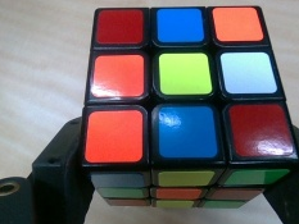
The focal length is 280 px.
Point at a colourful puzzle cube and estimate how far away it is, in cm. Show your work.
Location: (185, 91)
Endpoints: (85, 107), (285, 107)
Apparent size = 285 − 85 = 200 px
Actual size ≈ 5.0 cm
Distance = focal length × actual size / apparent size = 280 × 5.0 / 200 = 7.0 cm
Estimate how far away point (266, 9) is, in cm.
23.9
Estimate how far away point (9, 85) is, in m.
0.195
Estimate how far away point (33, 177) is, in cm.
6.6
